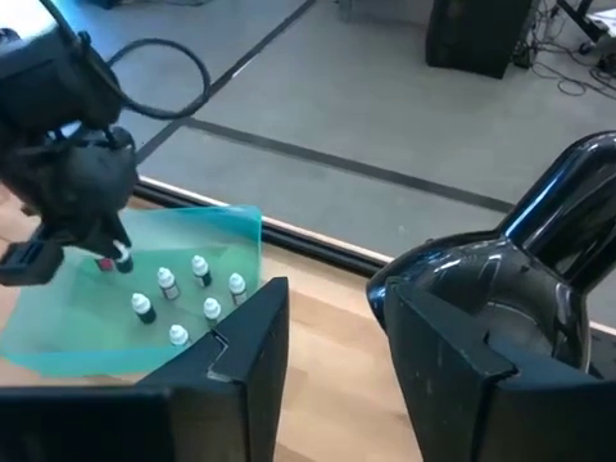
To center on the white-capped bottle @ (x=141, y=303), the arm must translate left.
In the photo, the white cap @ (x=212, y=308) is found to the left of the gripper.
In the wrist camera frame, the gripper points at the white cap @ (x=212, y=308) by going down.
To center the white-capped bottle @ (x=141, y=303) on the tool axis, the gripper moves 196 mm left and 188 mm down.
